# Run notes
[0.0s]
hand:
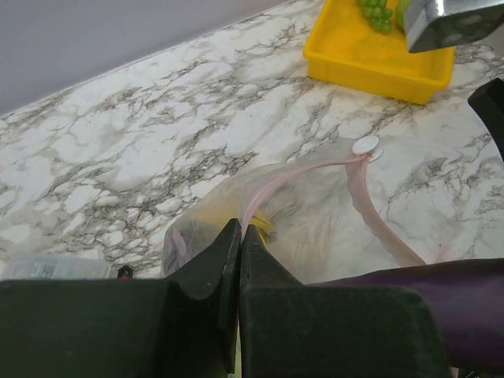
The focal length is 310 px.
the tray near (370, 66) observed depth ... 51.3 centimeters.
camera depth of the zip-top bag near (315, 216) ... 45.8 centimeters.
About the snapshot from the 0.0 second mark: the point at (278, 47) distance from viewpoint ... 63.7 centimeters.
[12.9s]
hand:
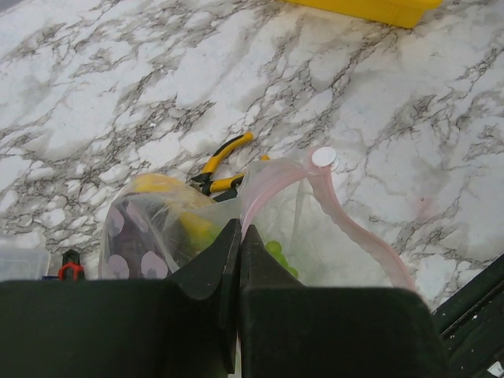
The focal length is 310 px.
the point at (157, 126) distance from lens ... 42.3 centimeters.
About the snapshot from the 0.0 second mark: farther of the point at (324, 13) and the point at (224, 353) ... The point at (324, 13).
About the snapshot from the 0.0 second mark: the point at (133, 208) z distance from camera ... 47.6 centimeters.
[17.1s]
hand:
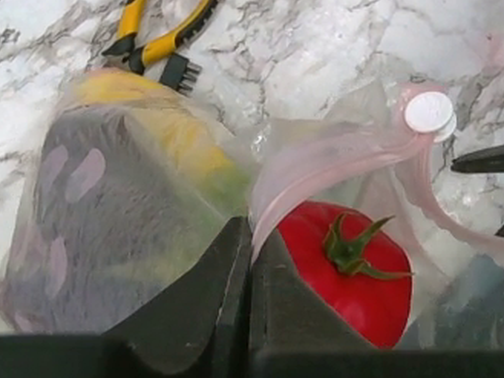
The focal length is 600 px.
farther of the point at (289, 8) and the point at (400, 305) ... The point at (289, 8).
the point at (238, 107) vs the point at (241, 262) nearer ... The point at (241, 262).
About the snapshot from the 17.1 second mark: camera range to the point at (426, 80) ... 44.9 centimeters.
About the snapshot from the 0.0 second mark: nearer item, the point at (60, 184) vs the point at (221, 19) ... The point at (60, 184).
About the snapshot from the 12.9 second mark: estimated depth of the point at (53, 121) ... 42.9 centimeters.
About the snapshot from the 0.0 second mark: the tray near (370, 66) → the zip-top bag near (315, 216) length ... 27.4 centimeters.
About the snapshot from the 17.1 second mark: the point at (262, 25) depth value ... 44.7 centimeters.
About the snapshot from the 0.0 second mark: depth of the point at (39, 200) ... 48.8 centimeters.
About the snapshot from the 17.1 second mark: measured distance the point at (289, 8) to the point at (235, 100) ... 8.3 centimeters.
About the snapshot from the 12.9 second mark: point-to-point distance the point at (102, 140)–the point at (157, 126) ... 7.8 centimeters.
